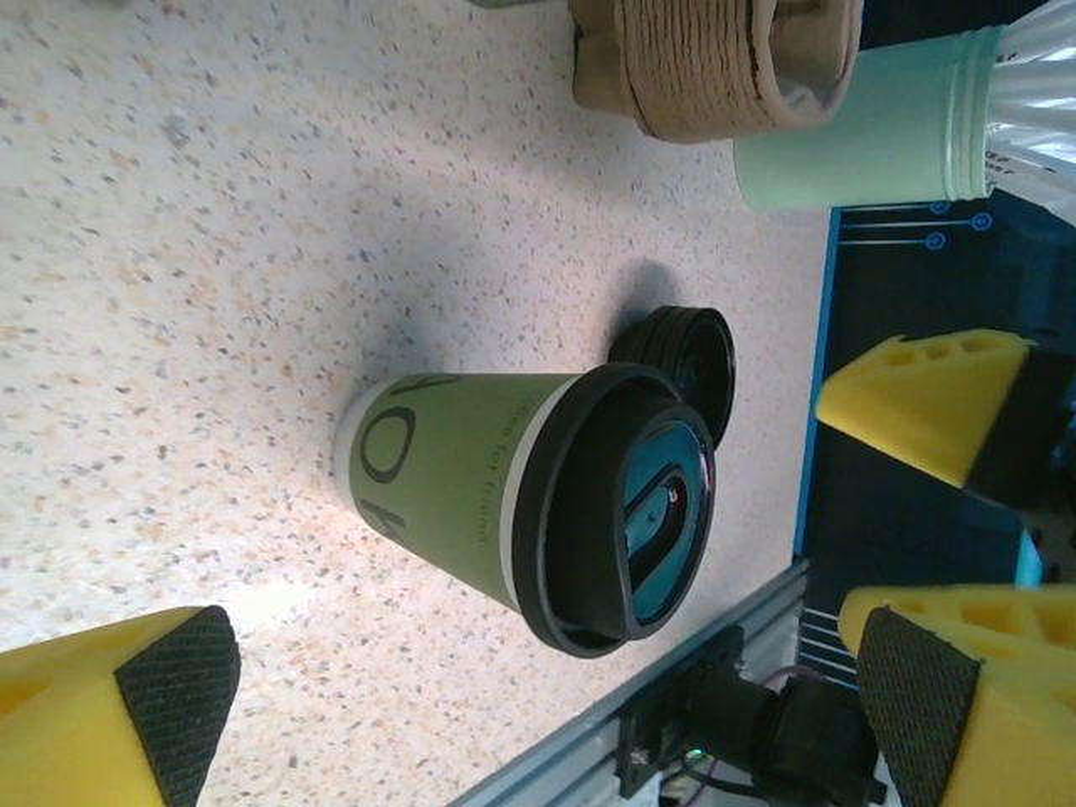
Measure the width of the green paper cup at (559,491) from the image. Best guess: 7.5 cm.
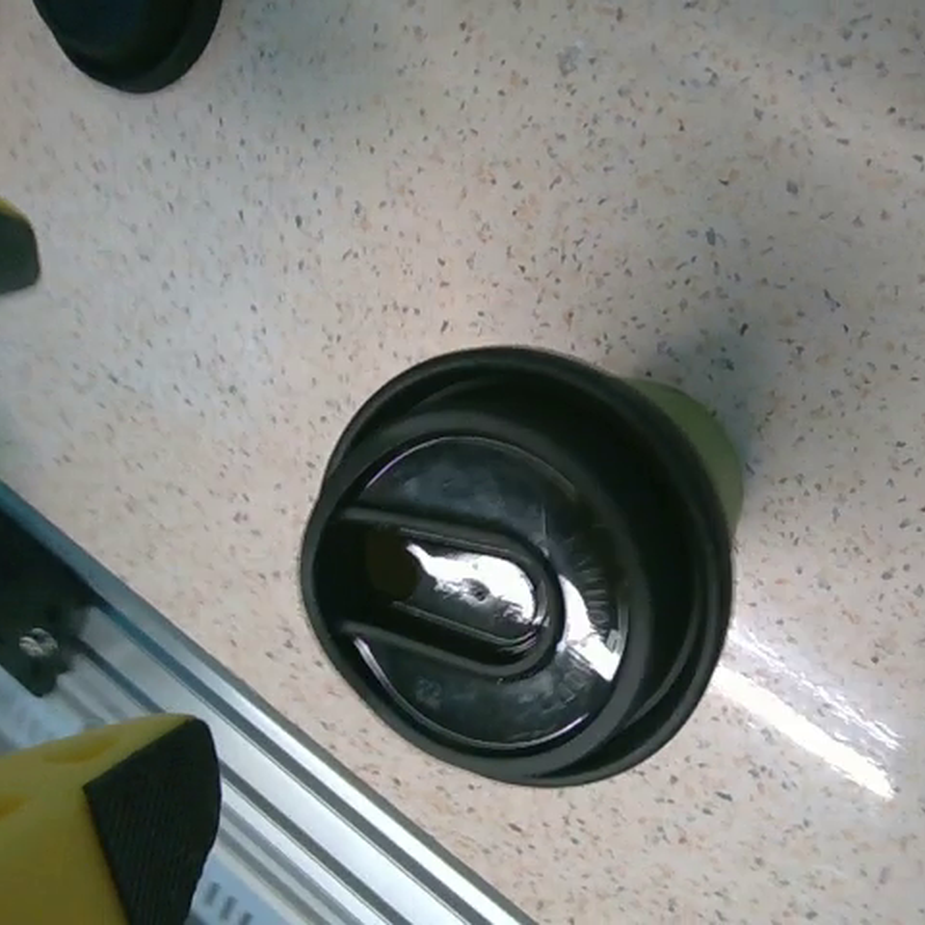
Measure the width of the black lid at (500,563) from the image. Best guess: 7.8 cm.
